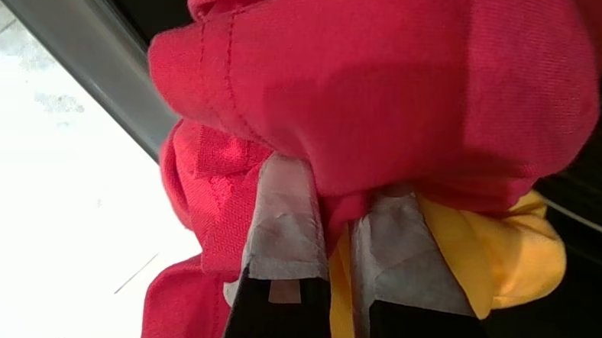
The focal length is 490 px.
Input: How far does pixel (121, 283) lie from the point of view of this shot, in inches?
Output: 23.7 inches.
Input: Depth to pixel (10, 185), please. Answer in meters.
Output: 0.596 meters.
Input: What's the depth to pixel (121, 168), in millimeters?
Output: 619 millimeters.
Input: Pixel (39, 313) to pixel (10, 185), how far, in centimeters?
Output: 16.2 centimeters.
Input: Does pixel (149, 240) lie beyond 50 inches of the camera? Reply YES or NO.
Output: NO.
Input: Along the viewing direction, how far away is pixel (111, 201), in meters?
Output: 0.611 meters.
